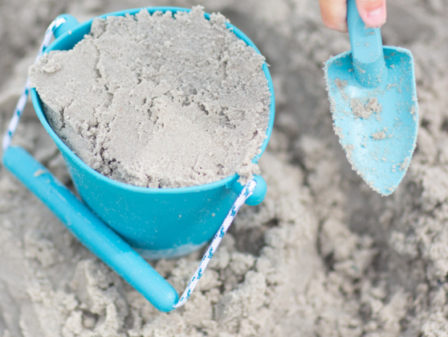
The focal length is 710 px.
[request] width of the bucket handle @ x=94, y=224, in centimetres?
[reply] 16
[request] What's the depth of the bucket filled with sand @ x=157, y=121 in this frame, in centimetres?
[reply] 43
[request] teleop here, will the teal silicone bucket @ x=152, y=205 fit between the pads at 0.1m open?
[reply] no
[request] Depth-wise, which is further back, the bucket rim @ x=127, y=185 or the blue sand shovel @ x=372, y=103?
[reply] blue sand shovel
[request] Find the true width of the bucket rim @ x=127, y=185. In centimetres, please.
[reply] 14
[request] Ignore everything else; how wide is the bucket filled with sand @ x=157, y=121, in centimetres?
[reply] 15
